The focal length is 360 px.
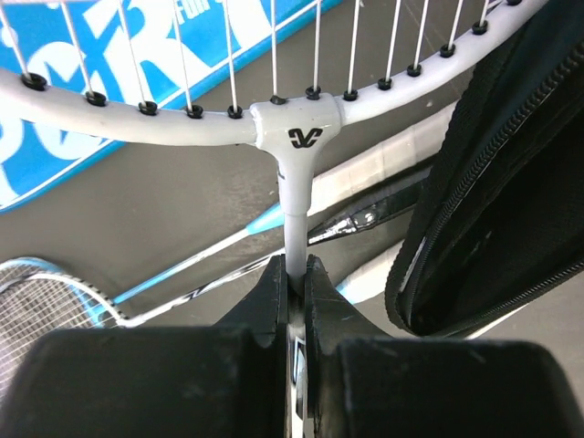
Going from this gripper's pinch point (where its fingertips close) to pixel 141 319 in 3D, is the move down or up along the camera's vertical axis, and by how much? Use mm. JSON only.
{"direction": "down", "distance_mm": 84}

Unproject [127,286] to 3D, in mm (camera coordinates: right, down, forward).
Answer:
(-179, 70, 375)

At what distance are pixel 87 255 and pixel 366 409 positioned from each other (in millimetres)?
418

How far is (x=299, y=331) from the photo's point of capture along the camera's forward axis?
4.79 inches

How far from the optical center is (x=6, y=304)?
0.415m

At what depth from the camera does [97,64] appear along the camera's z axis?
310 mm

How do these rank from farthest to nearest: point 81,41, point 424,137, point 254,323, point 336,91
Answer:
point 81,41 → point 336,91 → point 424,137 → point 254,323

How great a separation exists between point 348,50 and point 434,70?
19.0 centimetres

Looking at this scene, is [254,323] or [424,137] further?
[424,137]

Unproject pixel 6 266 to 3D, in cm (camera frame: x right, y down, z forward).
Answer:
(-33.0, 5.4, 40.1)

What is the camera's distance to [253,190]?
31.2cm

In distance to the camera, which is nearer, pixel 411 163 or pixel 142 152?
pixel 411 163

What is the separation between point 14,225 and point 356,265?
37.9 centimetres

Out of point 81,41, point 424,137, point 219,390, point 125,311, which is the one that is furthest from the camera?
point 125,311

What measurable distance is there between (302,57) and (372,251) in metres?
0.163

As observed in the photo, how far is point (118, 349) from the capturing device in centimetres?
3.3

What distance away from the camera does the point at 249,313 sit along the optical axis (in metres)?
0.088

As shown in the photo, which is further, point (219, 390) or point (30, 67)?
point (30, 67)

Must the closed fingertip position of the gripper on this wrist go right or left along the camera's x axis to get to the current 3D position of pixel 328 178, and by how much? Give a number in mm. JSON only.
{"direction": "right", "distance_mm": 24}

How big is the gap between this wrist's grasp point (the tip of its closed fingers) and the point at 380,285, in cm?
15.1

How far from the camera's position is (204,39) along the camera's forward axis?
279mm

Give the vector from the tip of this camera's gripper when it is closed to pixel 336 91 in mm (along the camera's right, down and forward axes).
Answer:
(30, -118, 126)

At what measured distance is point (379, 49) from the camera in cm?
26.1

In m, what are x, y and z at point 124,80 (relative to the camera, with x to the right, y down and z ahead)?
(-0.149, -0.120, 0.306)

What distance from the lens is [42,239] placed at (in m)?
0.388

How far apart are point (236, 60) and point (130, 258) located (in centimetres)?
22.4

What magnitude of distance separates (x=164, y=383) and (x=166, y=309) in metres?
0.353
